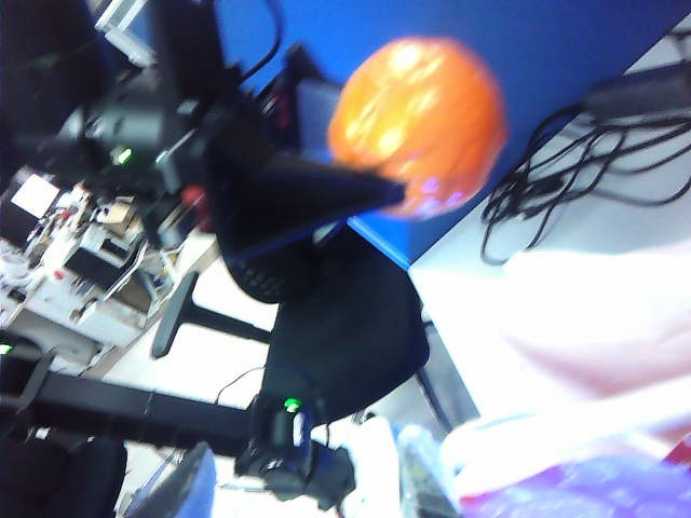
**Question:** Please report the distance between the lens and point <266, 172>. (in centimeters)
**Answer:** 20

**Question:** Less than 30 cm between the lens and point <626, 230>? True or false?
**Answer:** False.

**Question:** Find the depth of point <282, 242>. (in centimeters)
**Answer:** 22

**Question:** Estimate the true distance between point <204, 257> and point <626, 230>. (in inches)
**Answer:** 151

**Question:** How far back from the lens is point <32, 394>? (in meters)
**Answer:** 0.40

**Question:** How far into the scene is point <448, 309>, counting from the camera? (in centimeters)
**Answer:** 60

